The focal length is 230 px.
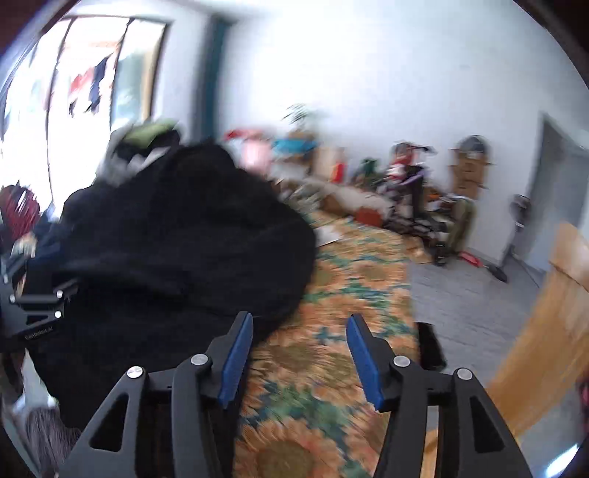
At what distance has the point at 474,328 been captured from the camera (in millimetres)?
1148

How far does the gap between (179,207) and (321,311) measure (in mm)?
325

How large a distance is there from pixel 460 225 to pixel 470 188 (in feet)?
1.452

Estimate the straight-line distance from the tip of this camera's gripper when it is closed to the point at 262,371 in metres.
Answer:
0.088

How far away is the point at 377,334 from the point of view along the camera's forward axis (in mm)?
239

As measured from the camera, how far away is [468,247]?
2.144 m

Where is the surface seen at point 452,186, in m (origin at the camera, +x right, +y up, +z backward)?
(1.748, 0.793, -2.017)

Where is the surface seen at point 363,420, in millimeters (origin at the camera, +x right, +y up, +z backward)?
(57, -138, -149)

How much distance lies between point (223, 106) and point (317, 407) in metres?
3.354

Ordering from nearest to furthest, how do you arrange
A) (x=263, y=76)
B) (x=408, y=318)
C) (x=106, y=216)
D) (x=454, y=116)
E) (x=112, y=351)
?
(x=112, y=351) < (x=408, y=318) < (x=106, y=216) < (x=454, y=116) < (x=263, y=76)

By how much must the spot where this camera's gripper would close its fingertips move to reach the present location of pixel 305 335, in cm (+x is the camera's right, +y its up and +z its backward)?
(0.9, -4.4, -9.6)

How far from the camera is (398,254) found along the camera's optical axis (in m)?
0.430

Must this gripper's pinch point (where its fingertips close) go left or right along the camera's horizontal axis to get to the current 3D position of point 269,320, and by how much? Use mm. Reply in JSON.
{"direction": "left", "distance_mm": 28}

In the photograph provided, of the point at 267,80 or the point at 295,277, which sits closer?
the point at 295,277

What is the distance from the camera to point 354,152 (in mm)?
2289

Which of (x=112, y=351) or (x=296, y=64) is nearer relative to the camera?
(x=112, y=351)

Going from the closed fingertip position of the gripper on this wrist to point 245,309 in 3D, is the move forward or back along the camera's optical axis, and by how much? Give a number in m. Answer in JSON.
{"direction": "forward", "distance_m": 0.098}

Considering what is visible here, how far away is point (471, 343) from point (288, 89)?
301.6 centimetres

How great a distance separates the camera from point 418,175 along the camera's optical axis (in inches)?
58.78

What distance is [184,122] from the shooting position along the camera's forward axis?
2.284 meters

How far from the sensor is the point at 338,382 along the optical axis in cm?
18.1

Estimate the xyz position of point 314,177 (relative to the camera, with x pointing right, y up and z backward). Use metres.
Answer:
(0.190, 0.802, -2.203)

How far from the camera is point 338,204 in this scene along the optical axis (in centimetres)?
220.9

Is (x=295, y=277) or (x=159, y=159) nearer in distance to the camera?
(x=295, y=277)

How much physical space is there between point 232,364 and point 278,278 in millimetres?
208

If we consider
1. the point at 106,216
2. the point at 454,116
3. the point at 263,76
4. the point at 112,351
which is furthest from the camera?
the point at 263,76

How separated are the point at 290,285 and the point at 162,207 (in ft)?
0.974
